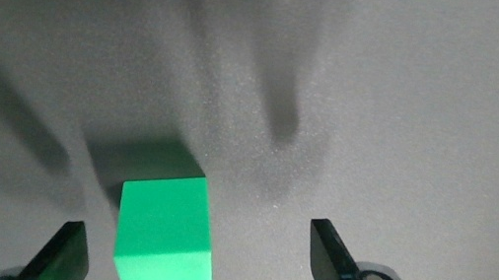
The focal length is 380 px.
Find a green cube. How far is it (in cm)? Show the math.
Pixel: (163, 253)
Opposite edges: (116, 242), (210, 237)
Size in the image = √((210 − 116)² + (242 − 237)²) = 94 px
Actual size ≈ 3.4 cm
Distance = focal length × actual size / size in the image = 380 × 3.4 / 94 = 13.7 cm
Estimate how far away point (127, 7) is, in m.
0.11
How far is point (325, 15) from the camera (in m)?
0.12
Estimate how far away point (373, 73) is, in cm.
13.1
